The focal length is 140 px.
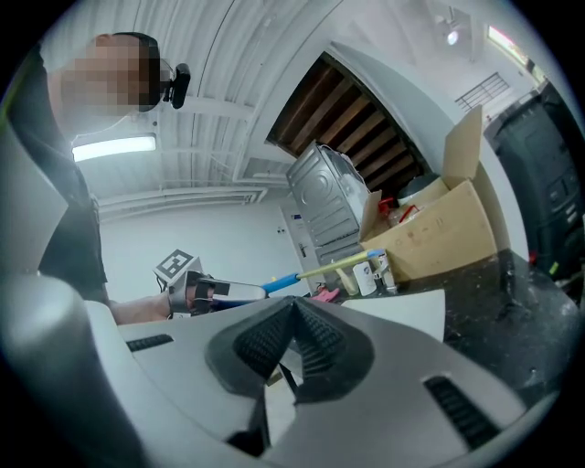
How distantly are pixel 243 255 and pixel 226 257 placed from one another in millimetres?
300

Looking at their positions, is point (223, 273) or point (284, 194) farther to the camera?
point (284, 194)

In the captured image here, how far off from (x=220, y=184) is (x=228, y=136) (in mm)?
1032

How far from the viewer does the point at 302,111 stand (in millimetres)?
1353

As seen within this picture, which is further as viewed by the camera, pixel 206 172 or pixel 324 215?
pixel 206 172

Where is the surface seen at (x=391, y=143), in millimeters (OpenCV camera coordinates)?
(1394, -1225, 1521)

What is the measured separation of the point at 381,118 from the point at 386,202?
1.301 meters

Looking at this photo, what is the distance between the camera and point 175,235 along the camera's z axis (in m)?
1.814

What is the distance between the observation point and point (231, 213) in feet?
8.174

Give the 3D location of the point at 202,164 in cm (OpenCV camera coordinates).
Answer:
(-139.2, -101.4, 177.0)

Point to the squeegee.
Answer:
(335, 266)

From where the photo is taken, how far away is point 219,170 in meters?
2.051

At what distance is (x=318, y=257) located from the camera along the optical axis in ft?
4.031

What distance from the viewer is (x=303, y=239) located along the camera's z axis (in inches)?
124.85

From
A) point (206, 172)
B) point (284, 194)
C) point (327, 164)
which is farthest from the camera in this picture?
point (284, 194)

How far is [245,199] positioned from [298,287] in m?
2.041

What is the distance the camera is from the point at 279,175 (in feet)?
8.012

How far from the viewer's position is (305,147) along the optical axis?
1.827 meters
